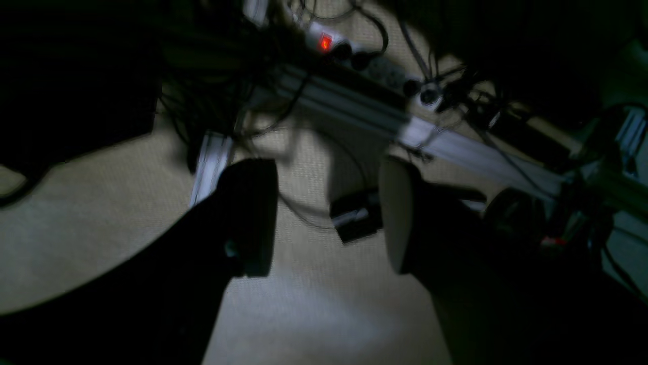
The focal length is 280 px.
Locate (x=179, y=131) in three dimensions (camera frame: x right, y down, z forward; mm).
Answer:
(-333, -119, 638)

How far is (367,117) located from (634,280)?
755mm

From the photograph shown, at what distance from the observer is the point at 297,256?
72.1 centimetres

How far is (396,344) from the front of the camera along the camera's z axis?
0.82 meters

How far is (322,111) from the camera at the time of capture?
1.942 ft

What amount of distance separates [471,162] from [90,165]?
0.91m

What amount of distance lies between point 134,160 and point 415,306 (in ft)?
2.71

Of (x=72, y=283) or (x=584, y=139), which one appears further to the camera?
(x=72, y=283)

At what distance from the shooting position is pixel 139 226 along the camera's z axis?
2.446 feet

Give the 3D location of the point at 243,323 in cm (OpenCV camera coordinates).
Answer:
(-23.4, 40.5, 80.0)

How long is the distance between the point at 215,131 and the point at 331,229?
353 mm

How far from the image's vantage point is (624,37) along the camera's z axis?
528 millimetres

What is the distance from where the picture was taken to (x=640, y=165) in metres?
0.60

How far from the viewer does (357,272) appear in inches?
28.86

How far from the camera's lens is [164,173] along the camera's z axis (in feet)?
2.25

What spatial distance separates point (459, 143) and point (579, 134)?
25.8 cm

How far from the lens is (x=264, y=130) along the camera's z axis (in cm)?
61.0

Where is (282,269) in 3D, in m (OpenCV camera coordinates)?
(-0.111, 0.229, 0.736)

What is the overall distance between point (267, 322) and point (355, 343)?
0.887 ft
